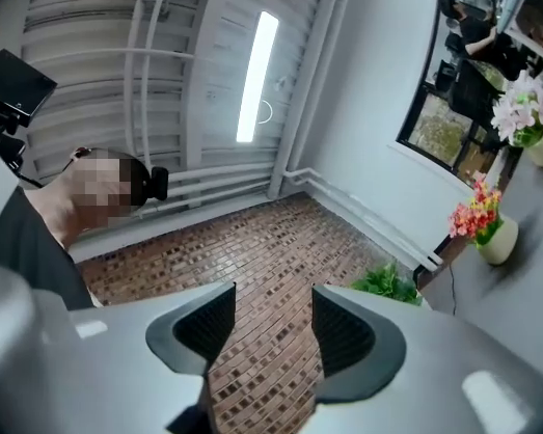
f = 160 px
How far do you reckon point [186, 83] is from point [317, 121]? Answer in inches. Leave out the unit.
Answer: 74.5
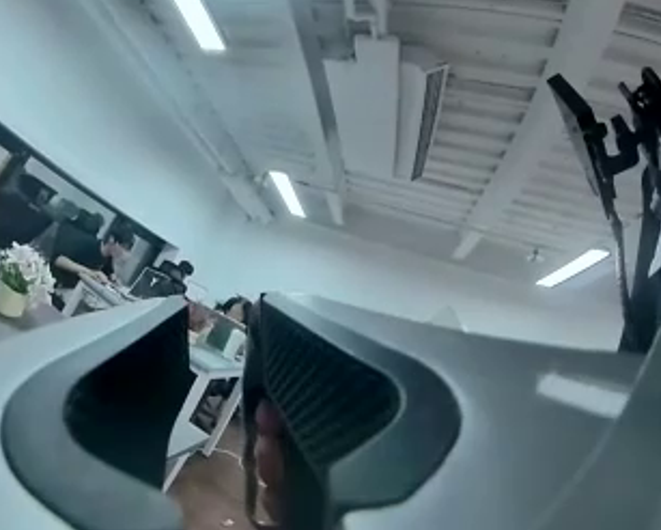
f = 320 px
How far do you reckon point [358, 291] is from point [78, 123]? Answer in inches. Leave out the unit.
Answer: 164.3
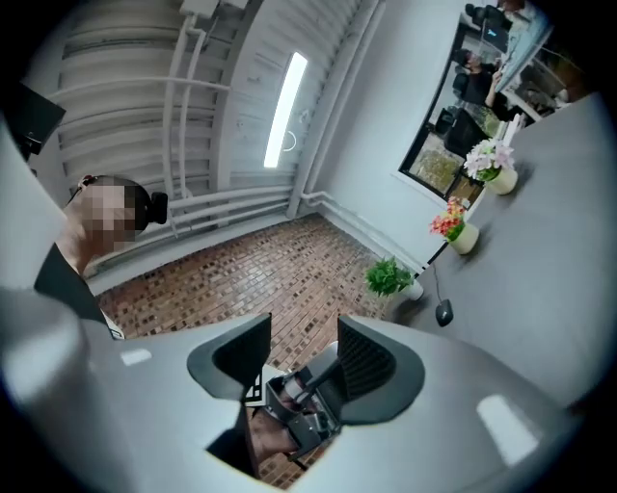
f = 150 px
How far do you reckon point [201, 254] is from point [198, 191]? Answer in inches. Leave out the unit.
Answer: 32.9
